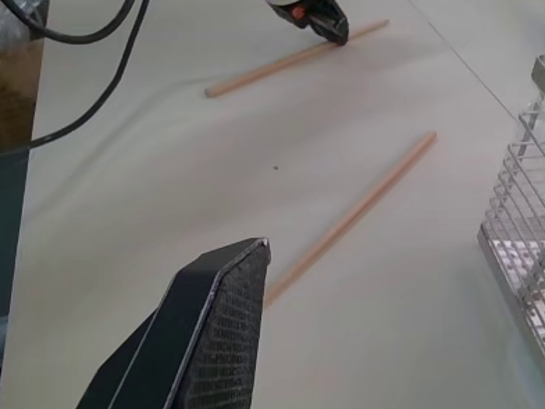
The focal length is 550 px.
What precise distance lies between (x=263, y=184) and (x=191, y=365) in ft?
1.11

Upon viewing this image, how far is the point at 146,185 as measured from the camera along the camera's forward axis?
40.2 centimetres

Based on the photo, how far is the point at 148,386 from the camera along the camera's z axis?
0.06 metres

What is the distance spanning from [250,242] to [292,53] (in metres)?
0.47

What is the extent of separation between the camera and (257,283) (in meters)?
0.10

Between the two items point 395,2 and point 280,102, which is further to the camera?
point 395,2

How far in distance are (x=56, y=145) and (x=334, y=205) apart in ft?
0.71

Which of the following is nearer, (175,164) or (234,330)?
(234,330)

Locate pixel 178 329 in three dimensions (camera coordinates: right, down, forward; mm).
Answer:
(-11, 15, 69)

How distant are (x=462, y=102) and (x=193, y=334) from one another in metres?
0.47

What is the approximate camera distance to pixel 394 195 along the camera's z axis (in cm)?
39.2

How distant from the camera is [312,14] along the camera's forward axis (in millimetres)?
498

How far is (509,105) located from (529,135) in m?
0.22

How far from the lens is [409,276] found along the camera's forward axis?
0.34 metres

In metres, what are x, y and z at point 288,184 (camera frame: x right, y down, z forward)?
(0.012, -0.015, 0.401)

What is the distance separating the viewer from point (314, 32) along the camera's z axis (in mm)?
576

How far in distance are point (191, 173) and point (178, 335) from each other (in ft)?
1.14

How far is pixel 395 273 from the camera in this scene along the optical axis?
33.8 centimetres

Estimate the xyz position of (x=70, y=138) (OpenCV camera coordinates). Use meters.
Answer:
(-0.155, -0.051, 0.442)

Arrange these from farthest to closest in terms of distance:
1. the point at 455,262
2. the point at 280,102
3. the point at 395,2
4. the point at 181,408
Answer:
the point at 395,2 > the point at 280,102 > the point at 455,262 > the point at 181,408

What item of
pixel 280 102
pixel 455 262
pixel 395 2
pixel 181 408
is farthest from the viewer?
pixel 395 2

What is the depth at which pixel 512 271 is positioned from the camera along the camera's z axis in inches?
12.95

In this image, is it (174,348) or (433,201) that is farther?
(433,201)
